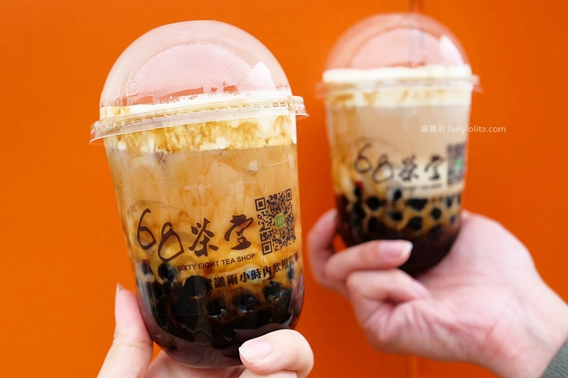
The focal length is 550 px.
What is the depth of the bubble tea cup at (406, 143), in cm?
34.4
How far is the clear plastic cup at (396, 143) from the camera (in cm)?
34.4
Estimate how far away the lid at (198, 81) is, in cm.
25.6
